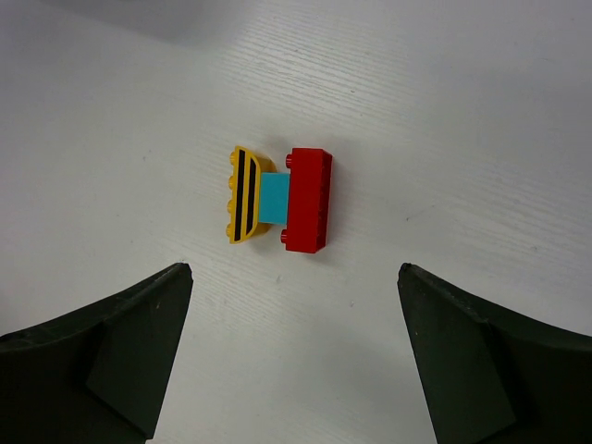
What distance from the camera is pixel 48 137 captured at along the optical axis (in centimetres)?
31.4

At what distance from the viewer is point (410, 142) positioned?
0.231 m

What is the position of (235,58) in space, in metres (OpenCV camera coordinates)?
(-0.041, -0.116, 0.261)

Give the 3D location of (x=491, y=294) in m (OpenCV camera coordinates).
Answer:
(0.122, 0.046, 0.222)

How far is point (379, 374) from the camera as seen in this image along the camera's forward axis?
245 mm

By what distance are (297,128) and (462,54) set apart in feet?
0.364

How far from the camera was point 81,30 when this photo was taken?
0.297 meters

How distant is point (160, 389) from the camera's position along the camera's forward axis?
0.386 ft

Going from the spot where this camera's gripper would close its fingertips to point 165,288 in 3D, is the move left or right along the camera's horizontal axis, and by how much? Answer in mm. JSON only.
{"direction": "left", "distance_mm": 43}

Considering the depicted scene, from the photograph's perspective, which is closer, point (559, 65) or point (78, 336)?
point (78, 336)

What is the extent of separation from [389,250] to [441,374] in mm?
137

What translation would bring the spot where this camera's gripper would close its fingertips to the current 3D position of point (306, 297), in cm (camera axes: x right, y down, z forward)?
(1.0, 3.3, 10.7)

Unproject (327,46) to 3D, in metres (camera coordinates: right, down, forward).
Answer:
(0.023, -0.116, 0.242)

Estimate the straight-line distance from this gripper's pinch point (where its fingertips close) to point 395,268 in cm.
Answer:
11.1

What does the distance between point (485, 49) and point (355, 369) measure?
219mm

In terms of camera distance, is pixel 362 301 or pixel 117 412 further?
pixel 362 301

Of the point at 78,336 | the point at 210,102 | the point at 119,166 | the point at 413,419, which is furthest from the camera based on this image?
the point at 119,166

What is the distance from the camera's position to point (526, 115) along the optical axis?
211mm

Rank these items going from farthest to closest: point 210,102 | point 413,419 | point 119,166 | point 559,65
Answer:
point 119,166, point 210,102, point 413,419, point 559,65

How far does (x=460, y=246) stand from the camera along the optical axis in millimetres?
226

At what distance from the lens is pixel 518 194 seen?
0.215m

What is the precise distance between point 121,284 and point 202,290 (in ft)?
0.249

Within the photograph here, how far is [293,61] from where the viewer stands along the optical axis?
0.249 m

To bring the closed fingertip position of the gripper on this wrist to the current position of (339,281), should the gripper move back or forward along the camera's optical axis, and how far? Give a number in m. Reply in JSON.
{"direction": "forward", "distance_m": 0.100}

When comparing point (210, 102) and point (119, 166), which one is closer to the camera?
point (210, 102)

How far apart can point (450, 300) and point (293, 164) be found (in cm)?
14.0

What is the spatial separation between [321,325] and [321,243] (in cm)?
6.1
